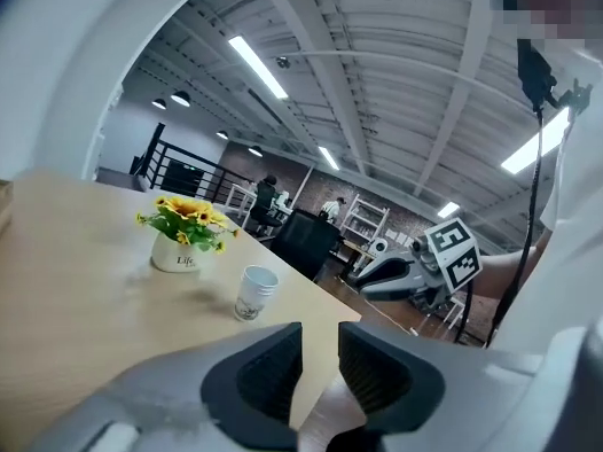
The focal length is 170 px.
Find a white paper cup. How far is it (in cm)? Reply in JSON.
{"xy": [255, 291], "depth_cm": 30.4}
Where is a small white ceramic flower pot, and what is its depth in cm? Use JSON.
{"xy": [179, 260], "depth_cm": 33.1}
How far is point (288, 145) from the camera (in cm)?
476.1
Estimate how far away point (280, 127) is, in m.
4.300
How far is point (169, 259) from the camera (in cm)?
31.5
